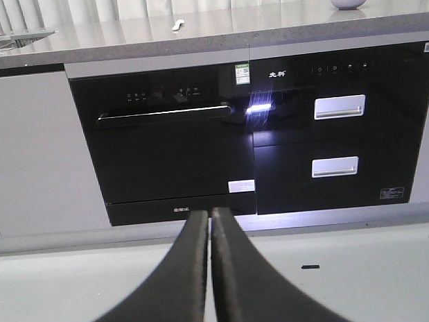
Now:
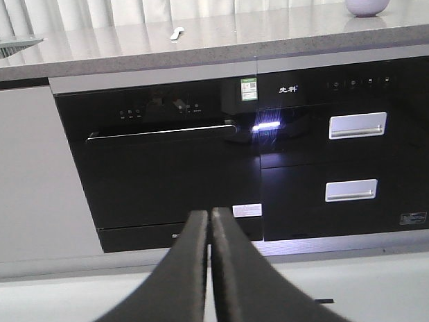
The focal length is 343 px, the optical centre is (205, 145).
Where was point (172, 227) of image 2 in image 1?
[174, 201]
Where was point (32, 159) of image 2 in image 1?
[48, 139]
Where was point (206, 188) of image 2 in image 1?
[205, 165]
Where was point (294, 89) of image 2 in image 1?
[282, 73]
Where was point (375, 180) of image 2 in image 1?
[357, 157]
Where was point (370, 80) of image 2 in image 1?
[350, 66]
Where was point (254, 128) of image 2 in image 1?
[248, 110]
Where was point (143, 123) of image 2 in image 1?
[148, 105]
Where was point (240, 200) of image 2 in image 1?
[235, 176]
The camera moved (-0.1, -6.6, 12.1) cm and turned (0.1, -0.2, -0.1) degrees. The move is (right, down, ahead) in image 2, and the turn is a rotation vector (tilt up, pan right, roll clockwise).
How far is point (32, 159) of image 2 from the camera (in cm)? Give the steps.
In image 1: (48, 139)
Lens distortion: small
Without the rotation = (48, 139) rotated by (-0.1, 0.2, 0.1) degrees = (49, 139)
Parallax in y = 139 - 159 = -20 px
Pixels from centre = 139 - 145 = -6 px
Depth = (focal length · move down - pixels from centre · move ahead) / parallax = (343 · (-6.6) - (-6) · 12.1) / (-20) = (-2263.8 - (-72.6)) / (-20) = -2191.2 / (-20) = 109.6 cm
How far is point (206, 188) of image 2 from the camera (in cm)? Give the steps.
In image 1: (205, 165)
Lens distortion: small
Without the rotation = (205, 165) rotated by (-0.1, 0.2, 0.1) degrees = (206, 166)
Parallax in y = 166 - 188 = -22 px
Pixels from centre = 166 - 145 = 21 px
Depth = (focal length · move down - pixels from centre · move ahead) / parallax = (343 · (-6.6) - 21 · 12.1) / (-22) = (-2263.8 - 254.1) / (-22) = -2517.9 / (-22) = 114.5 cm
